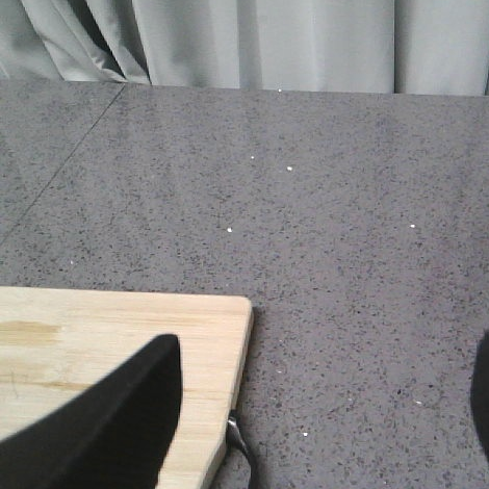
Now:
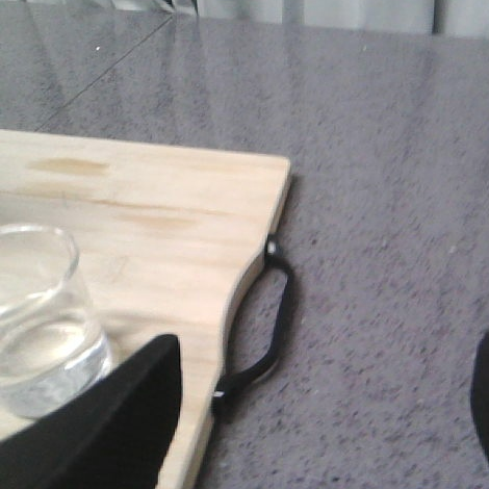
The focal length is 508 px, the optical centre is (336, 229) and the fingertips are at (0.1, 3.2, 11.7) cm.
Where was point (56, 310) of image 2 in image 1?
out of view
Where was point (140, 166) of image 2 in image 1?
[94, 326]
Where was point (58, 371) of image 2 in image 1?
out of view
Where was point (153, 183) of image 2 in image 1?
[108, 350]
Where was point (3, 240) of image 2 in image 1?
out of view
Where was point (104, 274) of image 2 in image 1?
out of view
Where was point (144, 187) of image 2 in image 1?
[98, 358]
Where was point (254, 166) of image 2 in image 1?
[213, 314]
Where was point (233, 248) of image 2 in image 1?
[192, 441]
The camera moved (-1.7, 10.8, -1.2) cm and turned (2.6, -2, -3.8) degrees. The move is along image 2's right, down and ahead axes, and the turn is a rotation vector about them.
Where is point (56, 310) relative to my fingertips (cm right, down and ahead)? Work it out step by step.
In image 1: out of view, so can't triangulate
Depth ≈ 17.6 cm
Right of the camera = (x − centre x) × depth ÷ focal length = (56 − 336) × 17.6 ÷ 508 = -9.7 cm
Down from the camera = (y − centre y) × depth ÷ focal length = (310 − 229) × 17.6 ÷ 508 = 2.8 cm
Offset = (right, down, depth) − fingertips = (-9.7, 2.8, 17.6) − (0.1, 3.2, 11.7) = (-9.8, -0.4, 5.9) cm
Would closing now pinch that exact spot? no
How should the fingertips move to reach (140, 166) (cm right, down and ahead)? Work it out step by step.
In image 1: (94, 326)
Lens distortion: small
Corrected for the turn = (94, 326) rotated by (-2.6, 2, 3.8) degrees = (107, 333)
Parallax in y = 333 − 166 = 167 px
Pixels from centre = 333 − 229 = 104 px
Depth = (focal length × move down − pixels from centre × move ahead) ÷ parallax = (508 × 10.8 − 104 × (-1.2)) ÷ 167 = (5486.4 − (-124.8)) ÷ 167 = 5611.2 ÷ 167 = 33.6 cm
Right of the camera = (x − centre x) × depth ÷ focal length = (140 − 336) × 33.6 ÷ 508 = -13.0 cm
Down from the camera = (y − centre y) × depth ÷ focal length = (166 − 229) × 33.6 ÷ 508 = -4.2 cm
Offset = (right, down, depth) − fingertips = (-13.0, -4.2, 33.6) − (0.1, 3.2, 11.7) = (-13.1, -7.4, 21.9) cm
Would closing now pinch that exact spot? no
